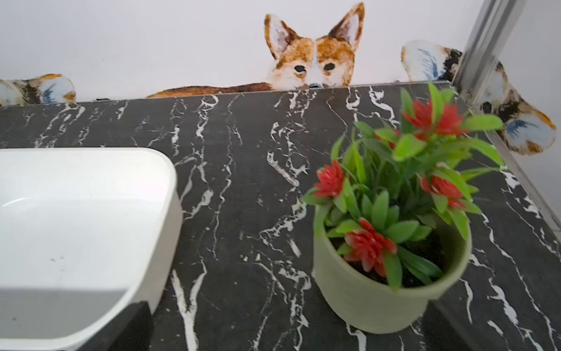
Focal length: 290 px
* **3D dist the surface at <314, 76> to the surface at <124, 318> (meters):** 0.440
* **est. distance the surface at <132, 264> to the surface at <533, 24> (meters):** 0.534
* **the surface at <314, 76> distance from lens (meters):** 0.469
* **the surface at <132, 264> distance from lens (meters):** 0.297
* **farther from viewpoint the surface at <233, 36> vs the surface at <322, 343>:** surface at <233, 36>
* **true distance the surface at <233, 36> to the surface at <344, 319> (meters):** 0.376
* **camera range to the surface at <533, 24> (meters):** 0.342
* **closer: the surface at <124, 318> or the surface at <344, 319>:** surface at <124, 318>
